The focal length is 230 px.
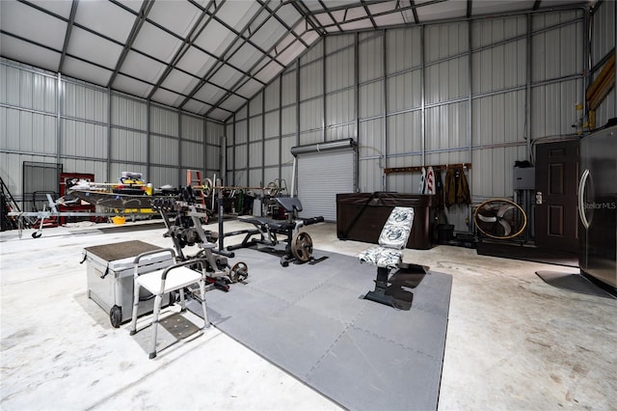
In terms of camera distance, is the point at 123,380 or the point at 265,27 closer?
the point at 123,380

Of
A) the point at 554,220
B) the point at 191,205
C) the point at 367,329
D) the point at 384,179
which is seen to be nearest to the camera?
the point at 367,329

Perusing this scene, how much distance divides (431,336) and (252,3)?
10203mm

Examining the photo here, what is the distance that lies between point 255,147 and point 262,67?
3813 millimetres

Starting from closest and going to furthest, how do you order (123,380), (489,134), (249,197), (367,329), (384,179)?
1. (123,380)
2. (367,329)
3. (489,134)
4. (384,179)
5. (249,197)

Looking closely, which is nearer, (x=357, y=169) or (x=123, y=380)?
(x=123, y=380)

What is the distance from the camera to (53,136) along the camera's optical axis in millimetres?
8734

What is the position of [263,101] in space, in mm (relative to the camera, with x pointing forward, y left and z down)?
(12266, 2364, -5465)

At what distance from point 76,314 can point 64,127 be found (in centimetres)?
1049

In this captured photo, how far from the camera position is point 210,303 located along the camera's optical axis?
2639mm

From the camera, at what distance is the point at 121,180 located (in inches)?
314

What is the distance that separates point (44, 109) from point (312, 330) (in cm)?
1264

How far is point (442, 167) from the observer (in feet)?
23.3

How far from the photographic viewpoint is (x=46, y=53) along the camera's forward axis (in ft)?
25.9

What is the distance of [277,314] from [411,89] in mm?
8306

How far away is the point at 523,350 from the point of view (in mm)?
1848

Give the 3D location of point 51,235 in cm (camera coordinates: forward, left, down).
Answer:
(655, 724, 86)

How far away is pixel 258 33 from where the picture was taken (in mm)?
9055

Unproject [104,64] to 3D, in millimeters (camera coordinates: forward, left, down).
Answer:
(8750, 7671, -5313)

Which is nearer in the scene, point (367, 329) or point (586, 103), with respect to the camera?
point (367, 329)

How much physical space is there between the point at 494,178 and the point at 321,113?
664 centimetres

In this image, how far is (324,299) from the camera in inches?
108

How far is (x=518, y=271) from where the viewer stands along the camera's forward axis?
3.75 meters
